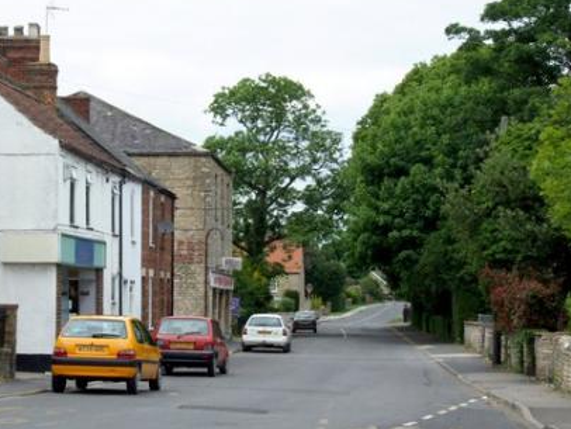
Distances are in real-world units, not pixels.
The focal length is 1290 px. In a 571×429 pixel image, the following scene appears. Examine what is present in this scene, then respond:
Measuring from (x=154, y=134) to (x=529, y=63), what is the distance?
2021 cm

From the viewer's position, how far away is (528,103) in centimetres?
5127

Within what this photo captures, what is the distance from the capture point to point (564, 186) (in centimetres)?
2598

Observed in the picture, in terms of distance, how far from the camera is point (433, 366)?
44155 mm

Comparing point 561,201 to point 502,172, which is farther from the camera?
point 502,172

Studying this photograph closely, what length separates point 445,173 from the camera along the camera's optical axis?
62.3 metres

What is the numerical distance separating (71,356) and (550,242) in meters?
17.5

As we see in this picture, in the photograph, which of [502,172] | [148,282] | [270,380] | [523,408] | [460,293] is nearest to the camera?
[523,408]

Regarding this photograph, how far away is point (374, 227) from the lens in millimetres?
65638

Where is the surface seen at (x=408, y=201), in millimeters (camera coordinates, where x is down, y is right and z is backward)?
(-622, 6079, -63899)

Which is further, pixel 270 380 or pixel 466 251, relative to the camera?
pixel 466 251

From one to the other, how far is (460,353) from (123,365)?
1130 inches

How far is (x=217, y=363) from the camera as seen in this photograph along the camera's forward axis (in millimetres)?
35762

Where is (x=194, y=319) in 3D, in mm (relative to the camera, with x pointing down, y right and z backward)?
(2894, -2489, -35254)

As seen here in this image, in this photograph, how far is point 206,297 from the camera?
2508 inches

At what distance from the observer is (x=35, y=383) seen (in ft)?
96.1

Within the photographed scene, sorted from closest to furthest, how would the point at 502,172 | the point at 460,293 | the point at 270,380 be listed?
the point at 270,380, the point at 502,172, the point at 460,293

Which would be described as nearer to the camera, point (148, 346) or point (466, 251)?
point (148, 346)

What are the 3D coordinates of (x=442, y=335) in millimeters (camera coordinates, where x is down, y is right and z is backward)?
(6577, 8525, -70122)

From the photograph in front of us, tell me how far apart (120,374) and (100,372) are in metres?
0.41

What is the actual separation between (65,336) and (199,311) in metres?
37.2

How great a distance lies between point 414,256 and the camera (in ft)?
211

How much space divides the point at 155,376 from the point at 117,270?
1639 centimetres
